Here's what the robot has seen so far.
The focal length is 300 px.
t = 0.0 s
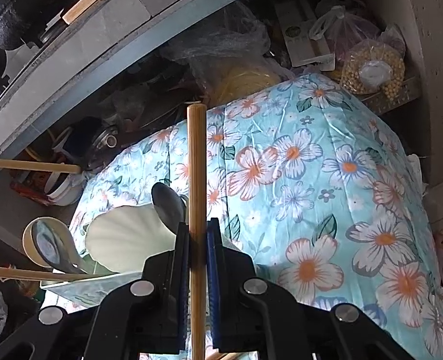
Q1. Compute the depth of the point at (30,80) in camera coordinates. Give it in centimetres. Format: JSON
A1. {"value_cm": 40.3}

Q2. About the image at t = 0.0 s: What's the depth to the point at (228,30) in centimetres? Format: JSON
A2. {"value_cm": 48.7}

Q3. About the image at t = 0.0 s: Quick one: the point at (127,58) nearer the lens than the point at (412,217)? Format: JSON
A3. {"value": false}

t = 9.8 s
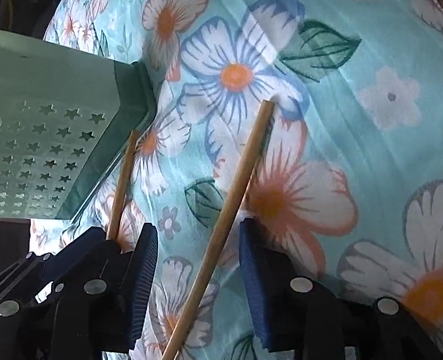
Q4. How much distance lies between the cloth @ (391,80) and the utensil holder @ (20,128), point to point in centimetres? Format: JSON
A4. {"value_cm": 18.5}

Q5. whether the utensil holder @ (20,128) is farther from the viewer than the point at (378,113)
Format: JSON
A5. {"value": true}

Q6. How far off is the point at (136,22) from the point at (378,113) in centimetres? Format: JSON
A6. {"value_cm": 17.6}

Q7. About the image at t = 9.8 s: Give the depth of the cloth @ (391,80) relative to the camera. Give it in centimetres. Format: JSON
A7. {"value_cm": 7.2}

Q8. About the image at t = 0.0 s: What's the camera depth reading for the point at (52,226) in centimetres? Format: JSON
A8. {"value_cm": 28.3}

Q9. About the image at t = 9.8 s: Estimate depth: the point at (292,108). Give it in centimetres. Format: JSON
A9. {"value_cm": 9.8}

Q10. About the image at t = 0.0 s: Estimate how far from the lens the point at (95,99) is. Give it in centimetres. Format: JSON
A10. {"value_cm": 94.8}

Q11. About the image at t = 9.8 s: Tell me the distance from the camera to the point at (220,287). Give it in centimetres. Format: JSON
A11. {"value_cm": 12.2}

